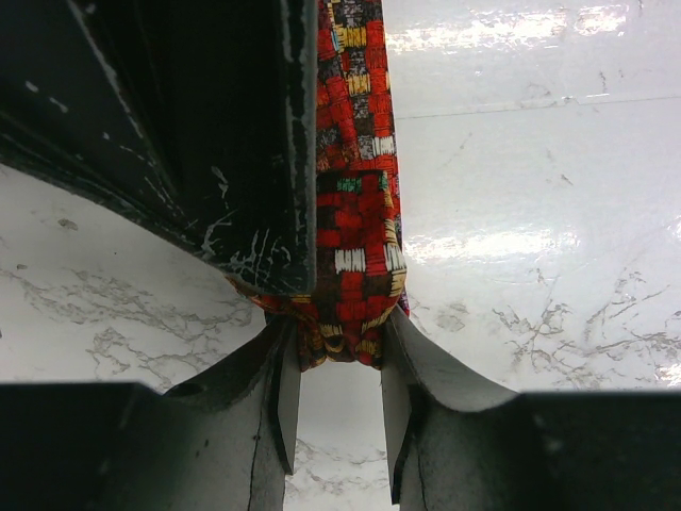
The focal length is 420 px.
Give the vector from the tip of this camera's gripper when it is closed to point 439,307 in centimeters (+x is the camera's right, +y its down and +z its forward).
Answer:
(3.9, 0.2, 2.0)

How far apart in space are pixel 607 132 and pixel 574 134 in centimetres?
1.2

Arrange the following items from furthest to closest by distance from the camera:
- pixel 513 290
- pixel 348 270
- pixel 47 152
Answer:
pixel 513 290 → pixel 348 270 → pixel 47 152

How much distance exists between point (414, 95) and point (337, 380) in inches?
4.62

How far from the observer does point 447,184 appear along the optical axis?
15.6cm

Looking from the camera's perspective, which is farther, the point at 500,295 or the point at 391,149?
the point at 500,295

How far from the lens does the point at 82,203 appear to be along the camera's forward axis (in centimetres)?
15.8

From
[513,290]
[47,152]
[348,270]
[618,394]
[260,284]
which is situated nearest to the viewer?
[618,394]

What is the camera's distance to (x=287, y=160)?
0.217ft

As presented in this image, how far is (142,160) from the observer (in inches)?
2.58

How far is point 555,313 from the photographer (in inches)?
6.67

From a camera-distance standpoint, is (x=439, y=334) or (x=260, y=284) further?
(x=439, y=334)

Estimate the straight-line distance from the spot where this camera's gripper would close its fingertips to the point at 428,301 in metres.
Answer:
0.039

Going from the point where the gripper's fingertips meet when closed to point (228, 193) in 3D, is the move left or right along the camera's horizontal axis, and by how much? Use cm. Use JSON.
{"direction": "left", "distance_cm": 1.9}

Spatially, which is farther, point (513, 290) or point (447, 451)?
point (513, 290)

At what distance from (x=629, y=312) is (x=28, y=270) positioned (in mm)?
244

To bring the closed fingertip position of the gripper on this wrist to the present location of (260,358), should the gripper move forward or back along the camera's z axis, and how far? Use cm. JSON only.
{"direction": "back", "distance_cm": 5.7}

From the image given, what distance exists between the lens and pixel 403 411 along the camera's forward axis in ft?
0.249

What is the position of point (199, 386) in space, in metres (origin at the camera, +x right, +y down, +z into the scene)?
(-0.027, 0.023, 0.075)

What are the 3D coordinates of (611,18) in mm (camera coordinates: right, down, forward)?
(90, -81, 140)

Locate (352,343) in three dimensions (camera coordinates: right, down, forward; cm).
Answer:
(0.2, 2.7, 13.0)

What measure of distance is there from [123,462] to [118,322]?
0.523 feet

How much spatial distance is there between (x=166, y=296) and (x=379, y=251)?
99 millimetres

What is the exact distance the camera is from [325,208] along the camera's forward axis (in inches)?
4.76

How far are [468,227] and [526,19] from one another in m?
0.073

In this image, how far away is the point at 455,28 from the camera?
141 millimetres

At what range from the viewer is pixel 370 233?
4.65 inches
